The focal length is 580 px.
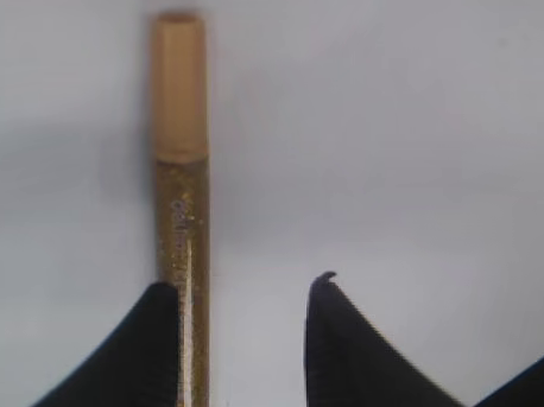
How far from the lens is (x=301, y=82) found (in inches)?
5.33

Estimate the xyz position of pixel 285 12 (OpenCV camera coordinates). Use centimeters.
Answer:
(0.3, -4.2, 12.7)

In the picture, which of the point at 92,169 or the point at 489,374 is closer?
the point at 92,169

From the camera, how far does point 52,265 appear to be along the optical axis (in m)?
0.153

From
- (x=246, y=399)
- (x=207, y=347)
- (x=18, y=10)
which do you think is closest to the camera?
(x=18, y=10)

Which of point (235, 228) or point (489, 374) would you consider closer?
point (235, 228)

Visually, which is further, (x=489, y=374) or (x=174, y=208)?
(x=489, y=374)

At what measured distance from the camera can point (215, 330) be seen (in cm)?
17.0

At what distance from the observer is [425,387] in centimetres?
8.4

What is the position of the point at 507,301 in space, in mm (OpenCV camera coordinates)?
(68, 28, 177)

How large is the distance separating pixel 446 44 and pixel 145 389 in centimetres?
9.9

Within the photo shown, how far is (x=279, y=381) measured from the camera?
0.602 feet

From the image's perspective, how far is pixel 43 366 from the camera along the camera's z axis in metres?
0.170

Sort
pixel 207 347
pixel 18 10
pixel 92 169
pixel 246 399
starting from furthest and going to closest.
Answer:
pixel 246 399 → pixel 207 347 → pixel 92 169 → pixel 18 10

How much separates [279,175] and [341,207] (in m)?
0.019

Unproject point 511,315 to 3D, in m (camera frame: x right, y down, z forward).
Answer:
(0.070, 0.032, 0.180)

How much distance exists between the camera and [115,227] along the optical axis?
0.149 m

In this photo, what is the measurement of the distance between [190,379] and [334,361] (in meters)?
0.079

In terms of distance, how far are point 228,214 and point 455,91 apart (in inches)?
2.47

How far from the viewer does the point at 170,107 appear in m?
0.123

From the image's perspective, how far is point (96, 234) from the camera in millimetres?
150

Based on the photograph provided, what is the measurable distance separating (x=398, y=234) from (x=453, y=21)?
0.057 m

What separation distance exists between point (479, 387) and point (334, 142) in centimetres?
10.1
